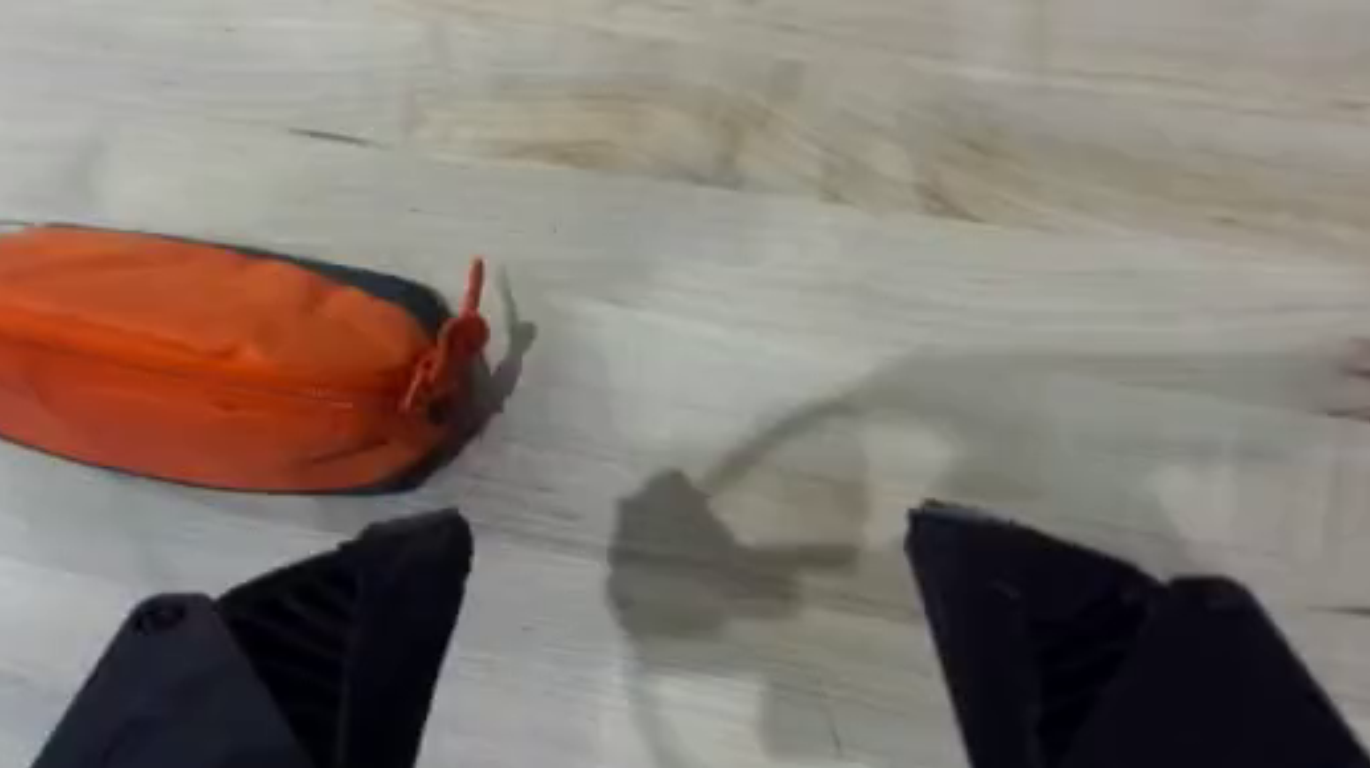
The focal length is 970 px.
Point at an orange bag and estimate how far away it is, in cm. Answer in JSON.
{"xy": [189, 361], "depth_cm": 26.8}
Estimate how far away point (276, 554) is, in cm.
36.5
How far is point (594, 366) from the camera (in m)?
0.343
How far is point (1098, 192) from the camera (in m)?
0.314
